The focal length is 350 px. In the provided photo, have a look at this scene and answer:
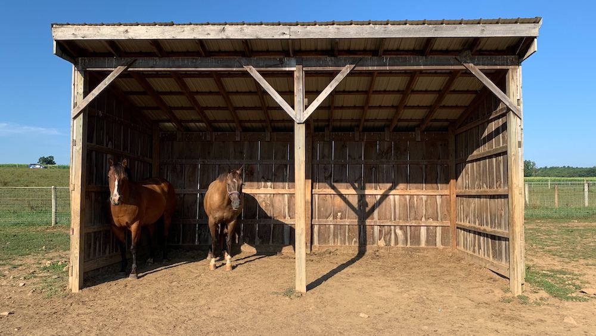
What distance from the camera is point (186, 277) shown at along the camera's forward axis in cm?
613

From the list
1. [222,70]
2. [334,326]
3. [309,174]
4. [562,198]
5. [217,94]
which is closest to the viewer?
[334,326]

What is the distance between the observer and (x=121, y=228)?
20.3 feet

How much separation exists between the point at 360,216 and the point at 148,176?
17.0ft

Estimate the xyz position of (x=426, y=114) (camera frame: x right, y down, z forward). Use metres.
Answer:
(2.88, -1.20, 7.83)

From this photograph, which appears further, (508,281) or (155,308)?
(508,281)

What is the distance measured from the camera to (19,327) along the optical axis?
3.88m

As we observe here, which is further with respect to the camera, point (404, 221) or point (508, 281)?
point (404, 221)

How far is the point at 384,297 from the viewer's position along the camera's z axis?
5027 millimetres

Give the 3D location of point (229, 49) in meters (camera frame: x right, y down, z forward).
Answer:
(-1.09, -1.86, 5.51)

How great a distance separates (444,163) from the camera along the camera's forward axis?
836 centimetres

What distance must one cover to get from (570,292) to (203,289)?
17.8 feet

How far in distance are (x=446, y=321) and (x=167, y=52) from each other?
18.0ft

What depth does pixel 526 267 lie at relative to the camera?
21.4 feet

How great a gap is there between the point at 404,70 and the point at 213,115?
4.49 meters

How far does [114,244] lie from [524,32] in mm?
7583

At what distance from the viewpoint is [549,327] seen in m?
3.89

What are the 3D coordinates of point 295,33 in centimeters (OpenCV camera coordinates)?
(-3, -193, 501)

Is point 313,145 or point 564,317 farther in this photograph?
point 313,145

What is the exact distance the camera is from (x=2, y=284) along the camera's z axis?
546cm

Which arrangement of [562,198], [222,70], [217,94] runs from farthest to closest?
[562,198] > [217,94] > [222,70]

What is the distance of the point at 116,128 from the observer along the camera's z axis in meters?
6.79

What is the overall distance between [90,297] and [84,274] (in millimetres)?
900
